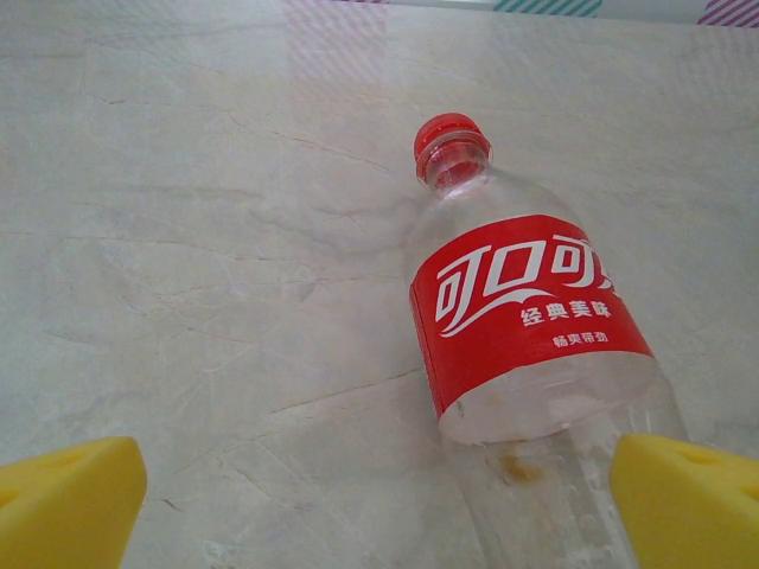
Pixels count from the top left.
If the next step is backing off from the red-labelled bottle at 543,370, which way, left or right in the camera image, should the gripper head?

left

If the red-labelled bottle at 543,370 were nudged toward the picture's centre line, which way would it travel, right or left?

left

